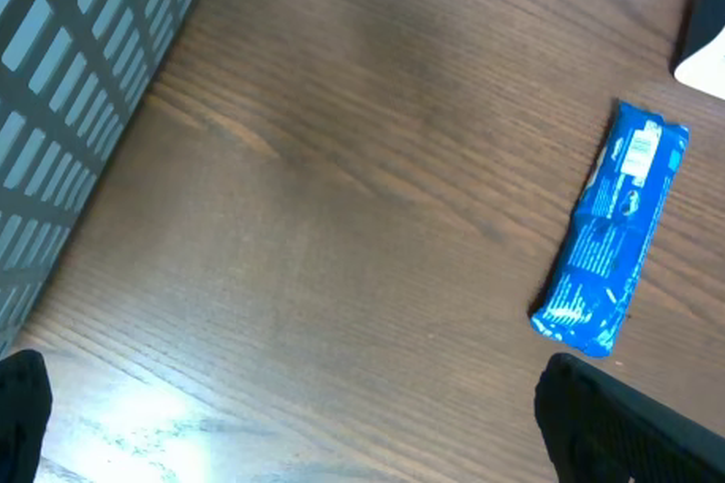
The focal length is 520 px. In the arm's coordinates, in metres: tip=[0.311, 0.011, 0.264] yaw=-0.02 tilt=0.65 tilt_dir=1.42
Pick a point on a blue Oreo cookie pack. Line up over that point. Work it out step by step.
Blue Oreo cookie pack: at (614, 219)
Going straight down, the gripper lands at: (248, 319)
Error right in the picture ≈ 0.263 m
Error up in the picture ≈ 0.074 m
Picture right, in the arm's axes = (cos(yaw), sin(yaw)) = (cos(-0.02), sin(-0.02)) = (1.000, -0.020)
Picture up, in the arm's axes = (-sin(yaw), cos(yaw)) = (0.020, 1.000)
Move = error right × picture right + error up × picture up = 0.263 × (1.000, -0.020) + 0.074 × (0.020, 1.000) = (0.264, 0.069) m
Goal = tip + move = (0.311, 0.011) + (0.264, 0.069) = (0.575, 0.080) m
Distance to move = √(0.264² + 0.069²) = 0.273 m
Lined up before moving (within 0.02 m)? 0.273 ≥ 0.02, so no
